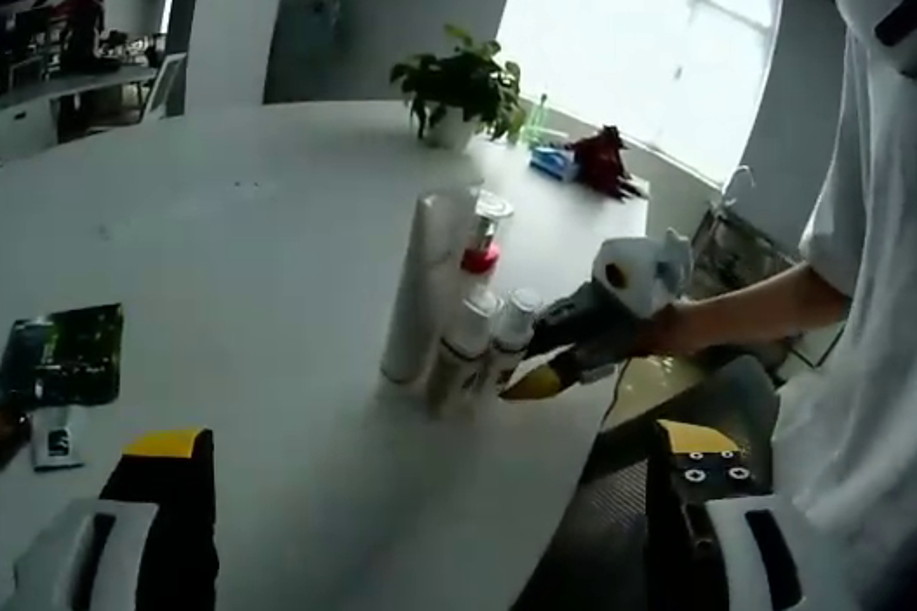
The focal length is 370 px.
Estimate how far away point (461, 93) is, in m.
0.896
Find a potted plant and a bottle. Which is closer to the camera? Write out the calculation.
Potted plant: at (467, 80), depth: about 88.1 cm
Bottle: at (463, 349), depth: about 24.1 cm
Compare the depths: 24.1 < 88.1
Answer: bottle
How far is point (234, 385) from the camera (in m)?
0.261
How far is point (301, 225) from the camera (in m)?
0.493
